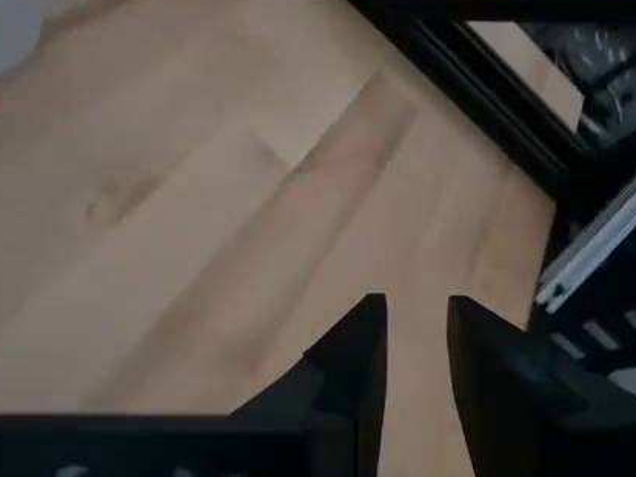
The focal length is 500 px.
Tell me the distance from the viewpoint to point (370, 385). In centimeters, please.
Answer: 7.3
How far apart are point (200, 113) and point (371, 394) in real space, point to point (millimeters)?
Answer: 239
